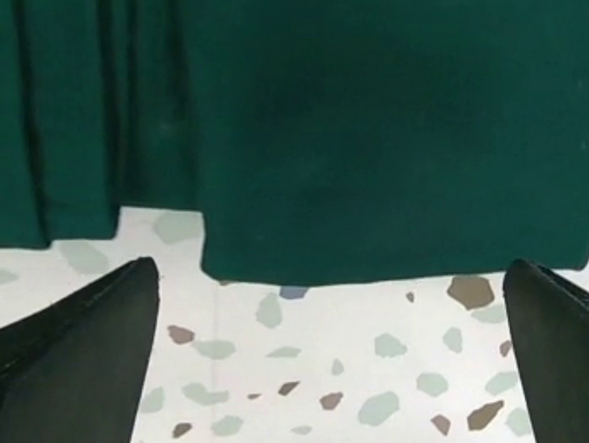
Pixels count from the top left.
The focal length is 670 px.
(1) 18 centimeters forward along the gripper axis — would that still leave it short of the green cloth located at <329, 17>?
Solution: no
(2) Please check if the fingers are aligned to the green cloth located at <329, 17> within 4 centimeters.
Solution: yes
